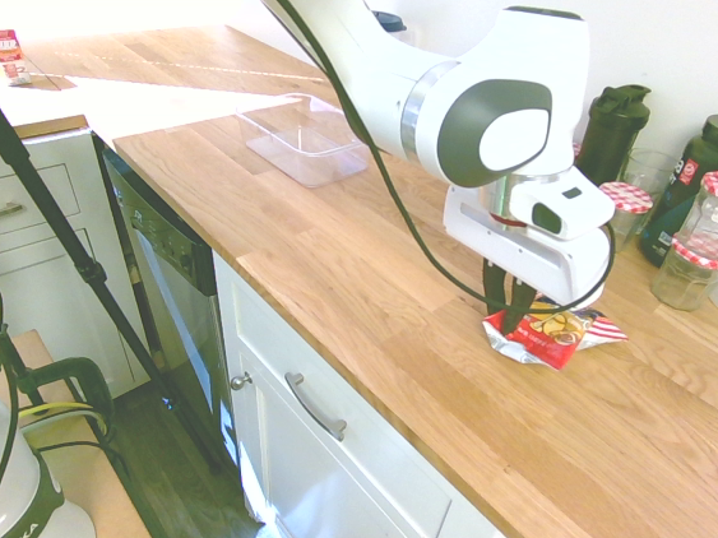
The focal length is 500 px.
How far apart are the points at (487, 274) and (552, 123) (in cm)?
21.7
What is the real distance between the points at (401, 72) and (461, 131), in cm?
9.0
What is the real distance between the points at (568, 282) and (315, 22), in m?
0.31
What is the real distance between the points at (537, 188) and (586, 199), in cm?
4.4
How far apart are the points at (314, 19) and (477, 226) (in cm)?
27.4
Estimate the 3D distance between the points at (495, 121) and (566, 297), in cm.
19.8
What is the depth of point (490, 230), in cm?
53.0
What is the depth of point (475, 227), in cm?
55.0
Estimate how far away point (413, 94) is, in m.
0.39
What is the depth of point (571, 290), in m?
0.46
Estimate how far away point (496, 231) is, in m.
0.52
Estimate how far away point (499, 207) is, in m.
0.47
